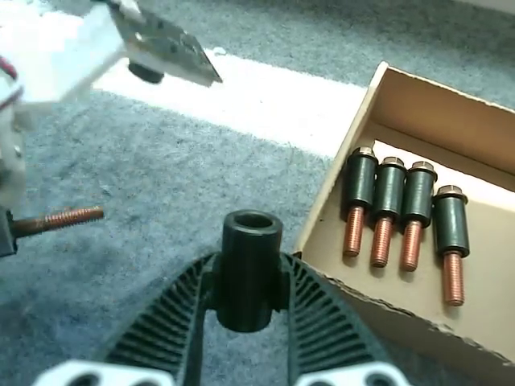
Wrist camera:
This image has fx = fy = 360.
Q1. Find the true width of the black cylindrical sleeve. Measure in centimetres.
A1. roughly 2.0 centimetres

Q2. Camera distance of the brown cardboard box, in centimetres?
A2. Its depth is about 25.2 centimetres.

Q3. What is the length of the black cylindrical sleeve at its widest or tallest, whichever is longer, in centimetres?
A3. I'd say 4.0 centimetres.

